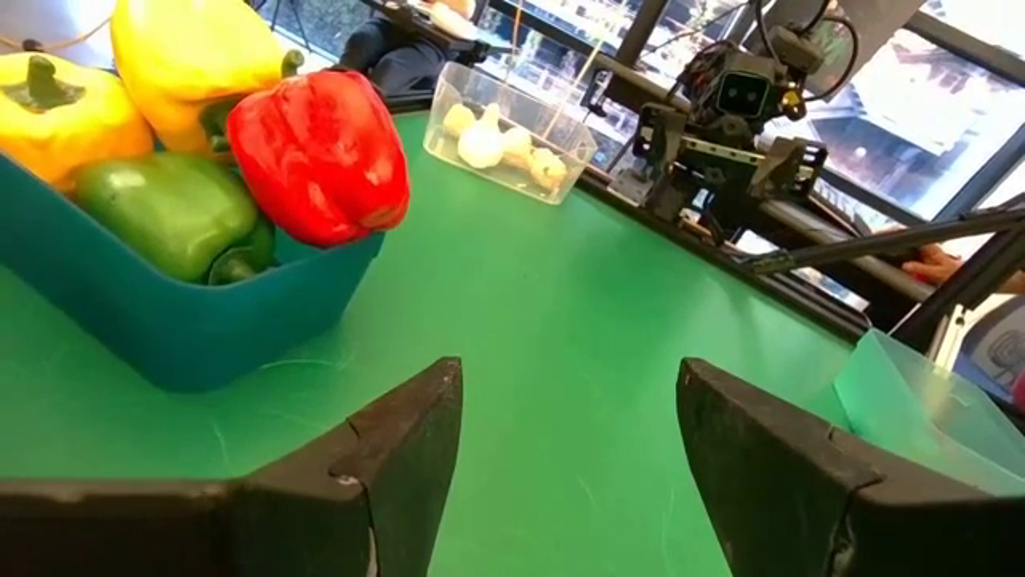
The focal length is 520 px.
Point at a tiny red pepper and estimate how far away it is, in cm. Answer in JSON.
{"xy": [311, 133], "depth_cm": 22.6}
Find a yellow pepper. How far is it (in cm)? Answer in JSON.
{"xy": [72, 122], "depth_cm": 22.5}
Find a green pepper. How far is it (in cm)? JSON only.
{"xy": [165, 199], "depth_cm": 22.6}
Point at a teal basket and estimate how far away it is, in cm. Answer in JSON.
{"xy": [194, 334], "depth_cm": 21.3}
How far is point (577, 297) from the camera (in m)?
0.47
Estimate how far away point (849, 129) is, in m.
3.05
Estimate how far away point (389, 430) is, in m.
0.07
